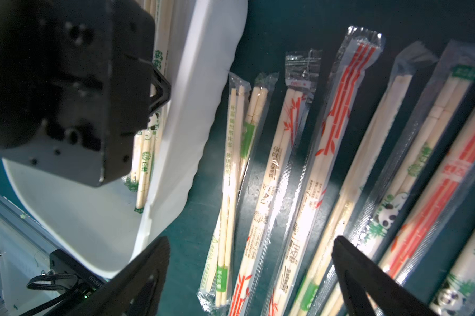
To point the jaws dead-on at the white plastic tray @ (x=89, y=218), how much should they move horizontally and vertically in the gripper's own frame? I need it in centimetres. left: 14.4, then down: 3.7
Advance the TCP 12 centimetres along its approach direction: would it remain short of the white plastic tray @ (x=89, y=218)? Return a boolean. False
